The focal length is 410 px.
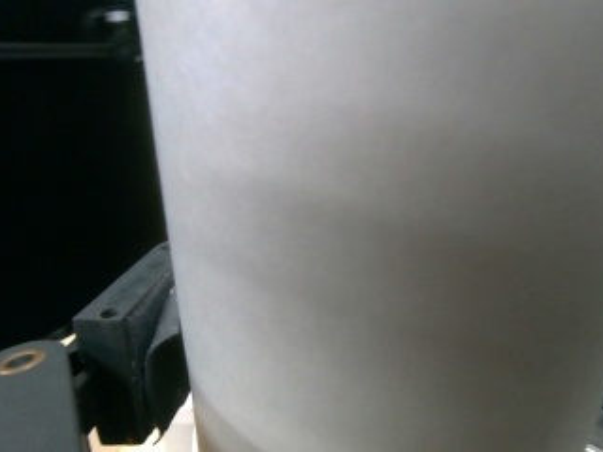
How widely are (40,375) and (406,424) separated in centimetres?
5.3

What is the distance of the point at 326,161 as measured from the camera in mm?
43

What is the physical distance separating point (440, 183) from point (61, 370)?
0.060m

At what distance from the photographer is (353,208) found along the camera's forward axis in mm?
45

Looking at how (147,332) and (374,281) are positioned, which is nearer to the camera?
(374,281)

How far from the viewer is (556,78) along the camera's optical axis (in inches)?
1.46

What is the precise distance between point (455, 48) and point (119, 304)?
0.064 meters

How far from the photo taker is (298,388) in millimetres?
57

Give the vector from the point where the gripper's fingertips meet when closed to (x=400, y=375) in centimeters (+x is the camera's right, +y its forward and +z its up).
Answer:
(-0.5, -6.0, -1.3)

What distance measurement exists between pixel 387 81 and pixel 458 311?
0.090ft

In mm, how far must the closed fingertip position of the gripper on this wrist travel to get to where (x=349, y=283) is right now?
64

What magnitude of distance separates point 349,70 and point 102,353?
60 mm

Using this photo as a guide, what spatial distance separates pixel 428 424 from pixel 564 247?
0.096 ft

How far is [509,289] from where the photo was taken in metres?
0.046

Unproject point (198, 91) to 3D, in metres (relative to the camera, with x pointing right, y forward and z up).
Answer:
(-0.012, 0.047, 0.015)

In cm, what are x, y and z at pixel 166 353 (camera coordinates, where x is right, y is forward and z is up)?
(-2.3, 7.3, -2.2)

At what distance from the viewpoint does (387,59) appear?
0.038 meters

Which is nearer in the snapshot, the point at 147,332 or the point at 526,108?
the point at 526,108

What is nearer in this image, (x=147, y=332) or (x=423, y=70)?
(x=423, y=70)

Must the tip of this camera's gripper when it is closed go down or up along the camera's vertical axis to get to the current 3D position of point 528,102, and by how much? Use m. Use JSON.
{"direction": "up", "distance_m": 0.019}

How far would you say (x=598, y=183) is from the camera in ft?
0.135

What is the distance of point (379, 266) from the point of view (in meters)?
0.046

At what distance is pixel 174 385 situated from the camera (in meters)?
0.076

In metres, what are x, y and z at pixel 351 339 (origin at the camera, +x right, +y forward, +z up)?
(0.006, 0.051, -0.014)
